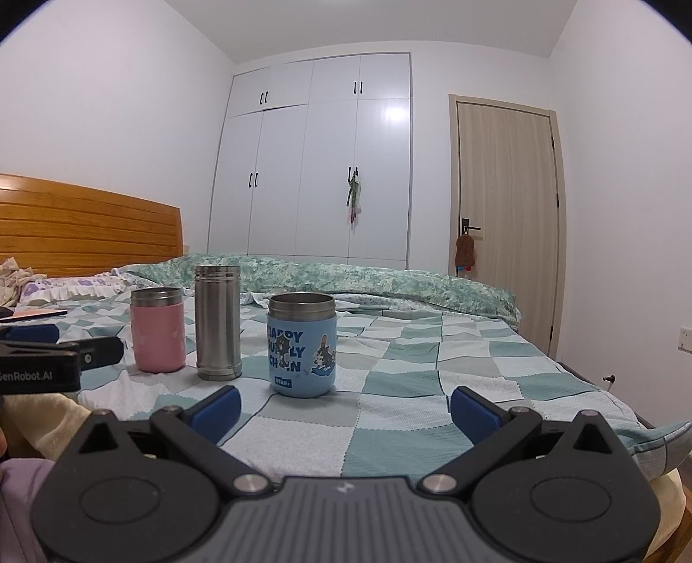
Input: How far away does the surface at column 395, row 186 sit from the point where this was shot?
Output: about 2.20 meters
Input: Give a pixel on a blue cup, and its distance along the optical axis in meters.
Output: column 302, row 344, 0.34 meters
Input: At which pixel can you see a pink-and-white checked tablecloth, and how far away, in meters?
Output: not visible
